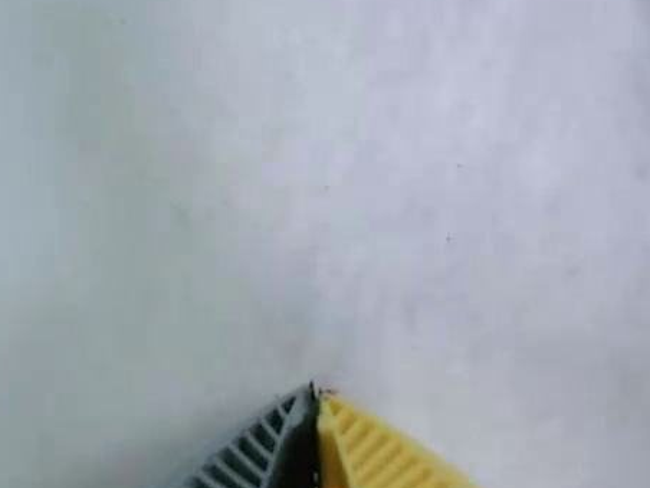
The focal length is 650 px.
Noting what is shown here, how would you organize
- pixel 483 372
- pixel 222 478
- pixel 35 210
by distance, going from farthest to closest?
1. pixel 35 210
2. pixel 483 372
3. pixel 222 478

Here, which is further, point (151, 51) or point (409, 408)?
point (151, 51)

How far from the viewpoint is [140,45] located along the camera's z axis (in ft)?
0.561

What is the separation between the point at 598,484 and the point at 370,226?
0.074 metres

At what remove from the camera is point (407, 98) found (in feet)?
0.518

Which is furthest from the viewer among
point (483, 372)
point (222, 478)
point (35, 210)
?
point (35, 210)

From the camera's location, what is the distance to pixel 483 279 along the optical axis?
0.474 ft

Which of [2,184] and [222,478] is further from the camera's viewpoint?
[2,184]

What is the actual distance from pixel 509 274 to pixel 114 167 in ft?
0.323

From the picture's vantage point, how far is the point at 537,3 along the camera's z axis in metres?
0.159

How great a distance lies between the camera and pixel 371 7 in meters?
0.165

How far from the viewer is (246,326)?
0.489 ft

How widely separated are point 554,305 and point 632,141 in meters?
0.043

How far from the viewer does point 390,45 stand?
162mm

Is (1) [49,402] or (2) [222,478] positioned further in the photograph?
(1) [49,402]

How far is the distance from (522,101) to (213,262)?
8.2cm

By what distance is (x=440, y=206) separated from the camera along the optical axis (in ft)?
0.493

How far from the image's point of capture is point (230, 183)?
0.158 metres

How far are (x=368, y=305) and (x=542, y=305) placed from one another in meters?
0.039

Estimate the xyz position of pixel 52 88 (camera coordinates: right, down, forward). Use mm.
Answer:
(-69, -39, 171)

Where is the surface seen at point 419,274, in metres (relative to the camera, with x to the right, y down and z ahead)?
(0.022, 0.007, 0.147)

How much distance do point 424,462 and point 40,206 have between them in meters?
0.115

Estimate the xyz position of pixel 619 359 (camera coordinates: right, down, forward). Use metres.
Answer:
(0.063, 0.025, 0.136)
